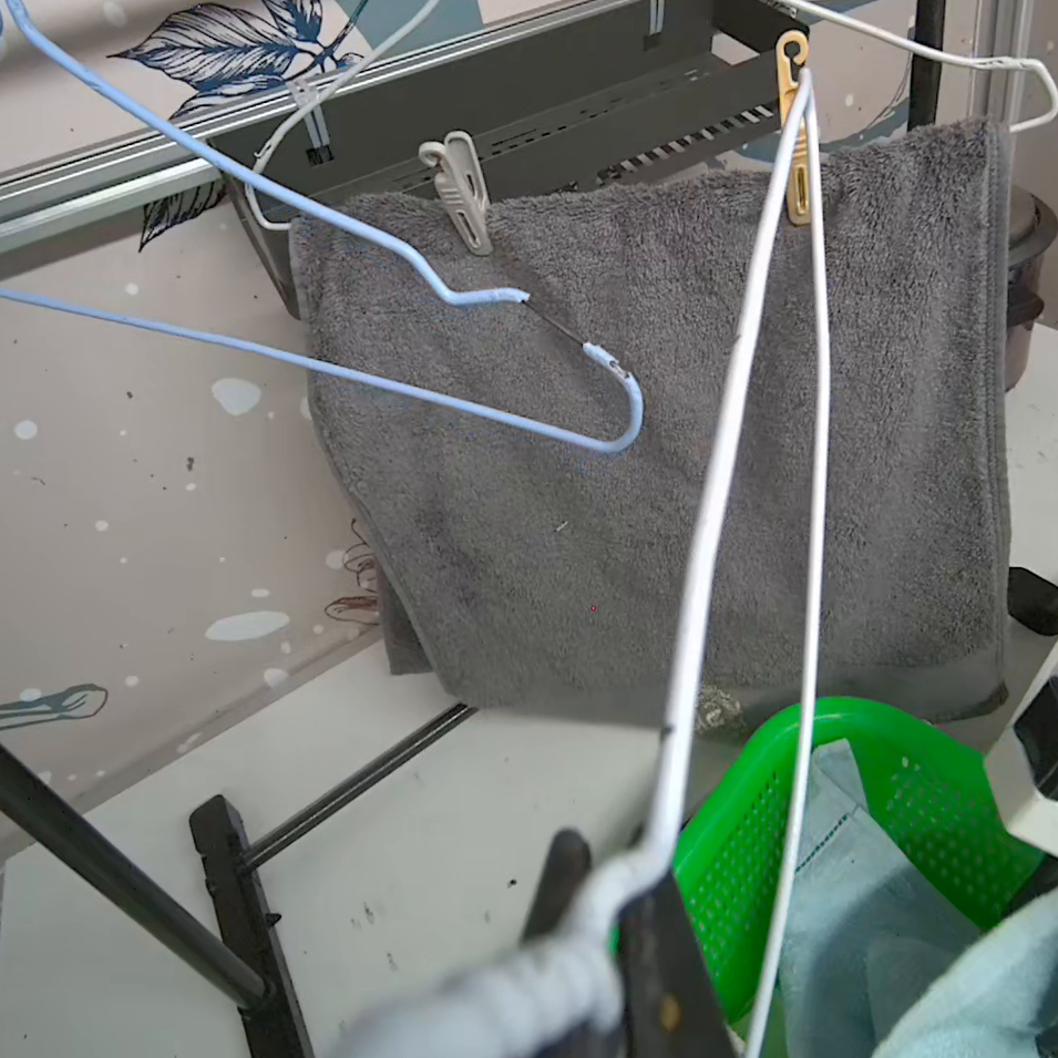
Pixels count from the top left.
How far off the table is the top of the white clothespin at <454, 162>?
around 41.5 cm
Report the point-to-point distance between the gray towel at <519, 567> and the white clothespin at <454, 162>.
around 24.2 cm
